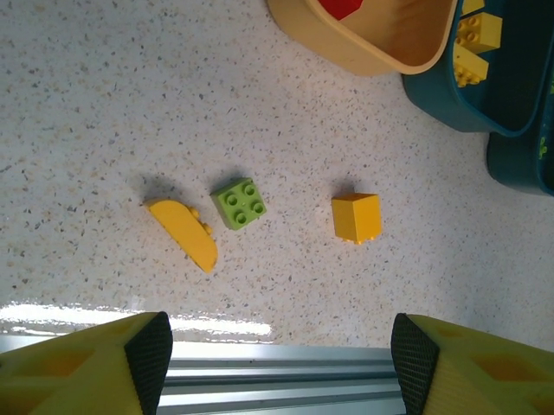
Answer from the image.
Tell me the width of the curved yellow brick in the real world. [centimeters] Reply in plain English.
2.0cm or so.
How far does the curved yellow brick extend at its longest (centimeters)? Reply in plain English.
Best guess, 5.7cm.
